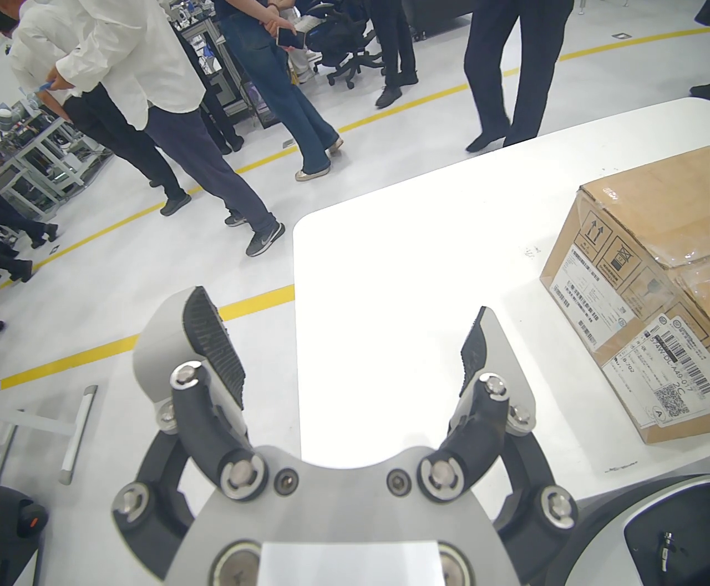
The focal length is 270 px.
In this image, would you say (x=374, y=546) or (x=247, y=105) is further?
(x=247, y=105)

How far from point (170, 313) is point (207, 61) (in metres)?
3.481

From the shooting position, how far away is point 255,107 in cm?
233.9

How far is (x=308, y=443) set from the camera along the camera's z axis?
12.18 inches

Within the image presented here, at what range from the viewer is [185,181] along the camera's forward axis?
237.6 centimetres

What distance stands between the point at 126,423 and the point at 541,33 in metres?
2.373

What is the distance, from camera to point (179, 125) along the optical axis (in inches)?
38.81

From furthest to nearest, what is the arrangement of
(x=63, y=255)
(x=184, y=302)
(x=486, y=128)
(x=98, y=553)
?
(x=63, y=255)
(x=486, y=128)
(x=98, y=553)
(x=184, y=302)

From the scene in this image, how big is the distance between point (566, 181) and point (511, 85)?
2.070 meters

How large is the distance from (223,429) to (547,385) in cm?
31.9

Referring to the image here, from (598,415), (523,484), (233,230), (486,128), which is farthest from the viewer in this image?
(233,230)

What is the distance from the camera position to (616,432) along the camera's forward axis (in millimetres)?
231

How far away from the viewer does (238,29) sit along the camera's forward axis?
3.640 ft

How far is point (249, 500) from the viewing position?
0.055 m

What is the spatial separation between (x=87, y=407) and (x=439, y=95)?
2983mm

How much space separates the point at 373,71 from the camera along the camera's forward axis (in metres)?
2.507

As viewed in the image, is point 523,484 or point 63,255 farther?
point 63,255

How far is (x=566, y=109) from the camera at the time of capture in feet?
4.990

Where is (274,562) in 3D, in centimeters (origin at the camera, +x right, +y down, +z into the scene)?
(-1.3, 4.9, 4.6)

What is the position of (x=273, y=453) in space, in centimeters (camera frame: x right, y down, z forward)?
(-1.7, 3.8, 6.3)

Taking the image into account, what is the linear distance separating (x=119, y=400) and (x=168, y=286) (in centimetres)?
69.1

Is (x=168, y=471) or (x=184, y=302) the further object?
(x=184, y=302)

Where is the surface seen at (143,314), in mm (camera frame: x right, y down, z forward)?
(-1213, 114, 1551)
